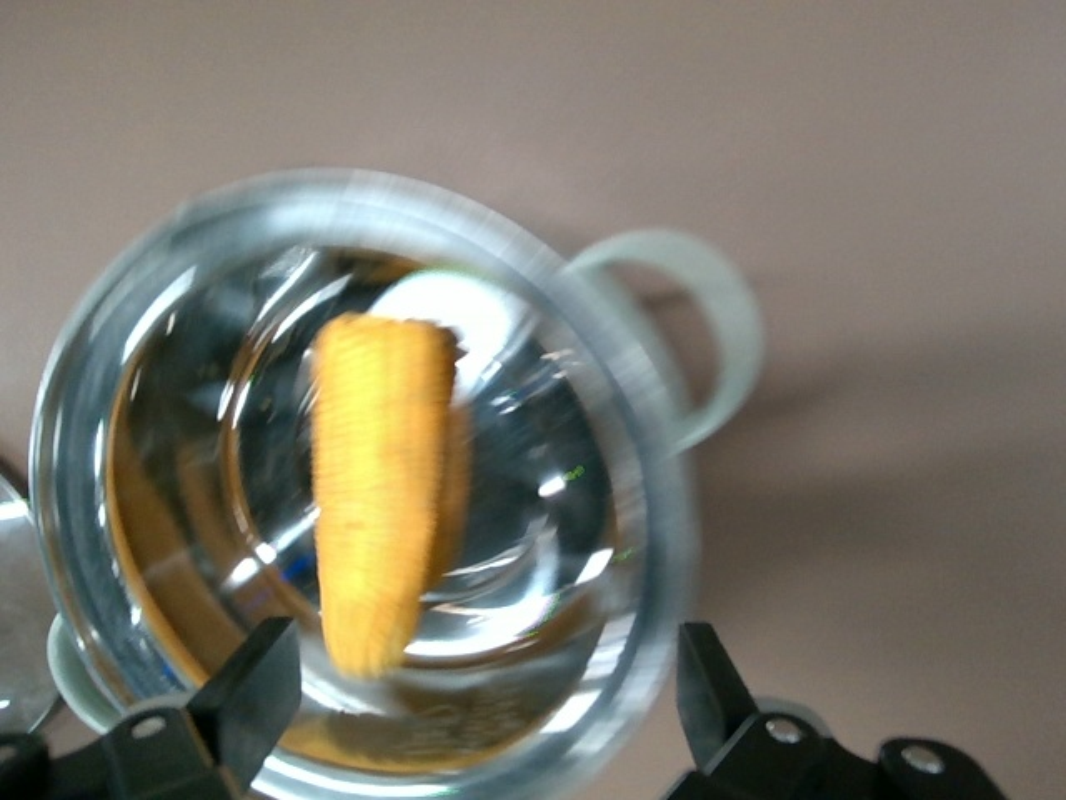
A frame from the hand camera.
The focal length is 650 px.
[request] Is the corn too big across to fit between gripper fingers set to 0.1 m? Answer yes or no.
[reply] no
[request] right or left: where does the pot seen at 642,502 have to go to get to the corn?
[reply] left
